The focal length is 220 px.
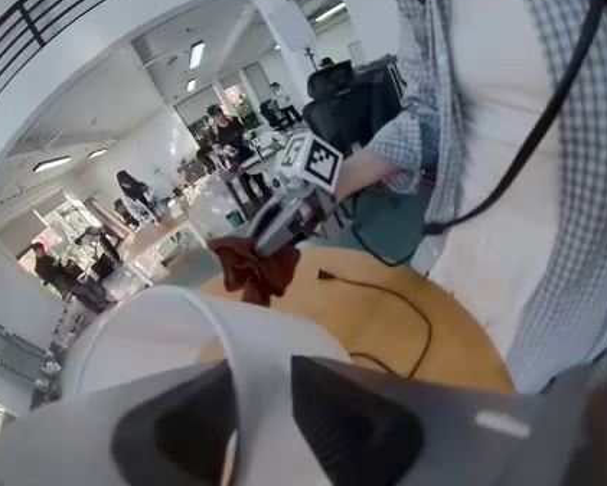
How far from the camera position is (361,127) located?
144.5cm

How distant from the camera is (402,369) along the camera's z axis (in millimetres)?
355

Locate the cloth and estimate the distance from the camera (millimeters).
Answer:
(254, 268), 293 millimeters

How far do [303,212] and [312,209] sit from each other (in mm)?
15

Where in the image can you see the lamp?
(162, 339)

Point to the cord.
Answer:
[404, 302]

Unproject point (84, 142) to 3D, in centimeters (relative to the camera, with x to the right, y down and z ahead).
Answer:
(-411.1, -209.9, 265.2)

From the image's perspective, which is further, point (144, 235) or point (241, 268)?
point (144, 235)

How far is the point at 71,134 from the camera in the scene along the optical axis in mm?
2210

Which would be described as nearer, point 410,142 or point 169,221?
point 410,142

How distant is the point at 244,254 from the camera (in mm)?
290

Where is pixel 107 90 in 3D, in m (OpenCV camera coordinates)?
(-2.662, -2.315, 1.937)

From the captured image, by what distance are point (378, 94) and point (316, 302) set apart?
1545mm

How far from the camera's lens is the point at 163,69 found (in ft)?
8.487

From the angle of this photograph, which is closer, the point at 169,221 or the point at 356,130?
the point at 356,130

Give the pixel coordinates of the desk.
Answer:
(420,333)

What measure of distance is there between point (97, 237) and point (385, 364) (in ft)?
18.187

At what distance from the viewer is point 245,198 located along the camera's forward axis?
2.950 metres

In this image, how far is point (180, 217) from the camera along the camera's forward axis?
7.457ft

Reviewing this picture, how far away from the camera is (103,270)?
3.687m

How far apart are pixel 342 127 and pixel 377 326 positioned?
1.322 meters
